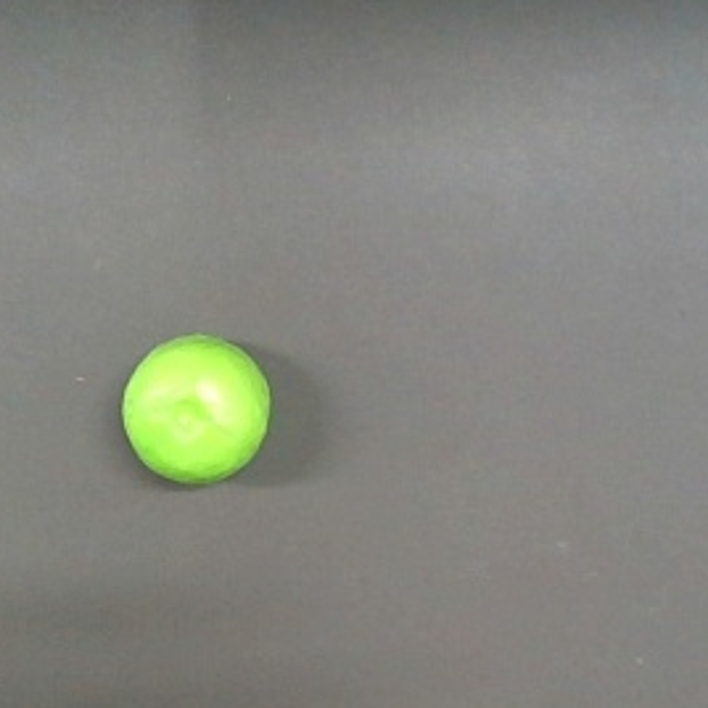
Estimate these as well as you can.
depth at the apple at (199, 410) (m): 0.505
the apple at (199, 410) width (m): 0.076
